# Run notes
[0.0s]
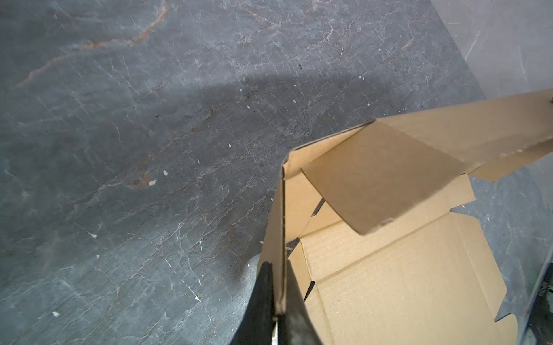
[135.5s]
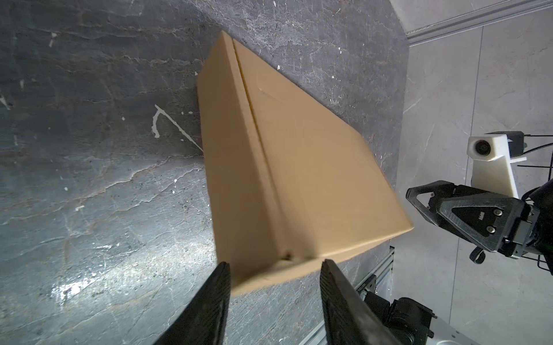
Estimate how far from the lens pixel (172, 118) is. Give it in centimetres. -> Approx. 16.5 cm.
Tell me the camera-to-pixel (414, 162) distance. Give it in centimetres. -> Approx. 68.0 cm.
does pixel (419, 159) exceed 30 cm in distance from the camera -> Yes.
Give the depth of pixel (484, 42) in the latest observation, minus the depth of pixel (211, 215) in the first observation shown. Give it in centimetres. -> 36.0 cm.
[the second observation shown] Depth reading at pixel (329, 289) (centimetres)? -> Approx. 8.3 cm.
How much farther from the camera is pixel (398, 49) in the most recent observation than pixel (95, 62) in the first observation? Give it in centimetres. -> 37.1 cm.
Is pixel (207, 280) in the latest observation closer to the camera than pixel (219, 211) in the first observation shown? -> Yes.
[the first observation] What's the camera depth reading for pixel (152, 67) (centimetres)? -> Approx. 21.9 cm.
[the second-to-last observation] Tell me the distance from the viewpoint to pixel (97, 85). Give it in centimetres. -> Approx. 19.5 cm.
